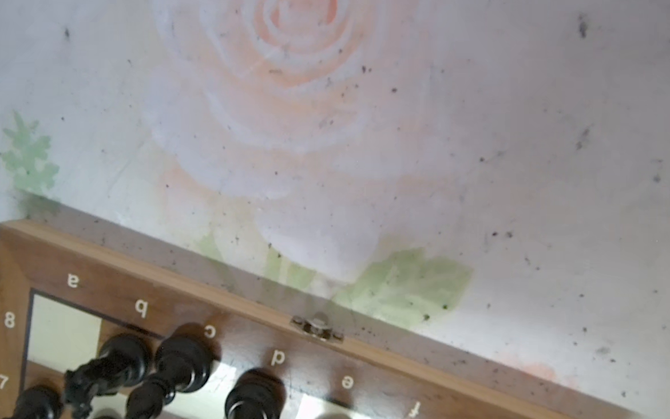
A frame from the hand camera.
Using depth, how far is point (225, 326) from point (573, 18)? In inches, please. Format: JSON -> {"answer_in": 5.7}
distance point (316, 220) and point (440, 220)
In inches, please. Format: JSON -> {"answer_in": 1.7}
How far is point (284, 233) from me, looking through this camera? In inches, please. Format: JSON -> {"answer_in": 5.5}
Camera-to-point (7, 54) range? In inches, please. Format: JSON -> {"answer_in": 5.7}
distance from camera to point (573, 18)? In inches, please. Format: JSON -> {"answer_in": 5.0}
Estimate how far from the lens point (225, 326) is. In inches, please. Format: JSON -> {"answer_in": 5.1}
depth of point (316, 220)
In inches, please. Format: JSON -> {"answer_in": 5.5}
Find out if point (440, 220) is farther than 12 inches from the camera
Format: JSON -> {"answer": false}
